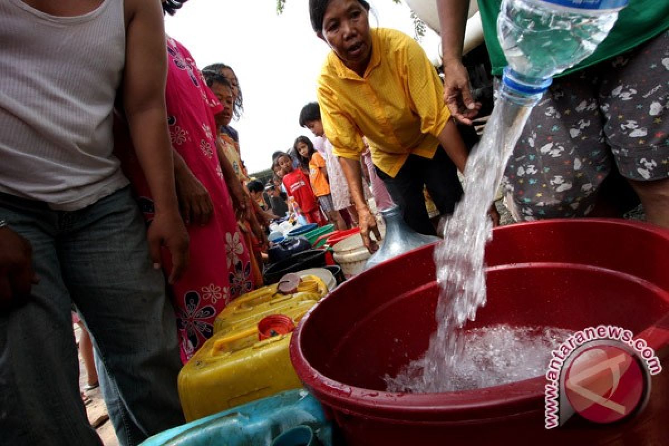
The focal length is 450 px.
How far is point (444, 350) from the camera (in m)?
0.84
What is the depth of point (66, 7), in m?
0.91
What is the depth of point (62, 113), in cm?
92.3
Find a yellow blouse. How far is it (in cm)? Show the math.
Location: (383, 103)
Edge pixels: (358, 159), (411, 39)
Size in the image = sqrt((411 - 358)^2 + (159 - 39)^2) = 131 px
Actual size ≈ 45.0 cm
Distance from the camera = focal length * actual size / size in the image = 450 * 45.0 / 131 = 154.6 cm
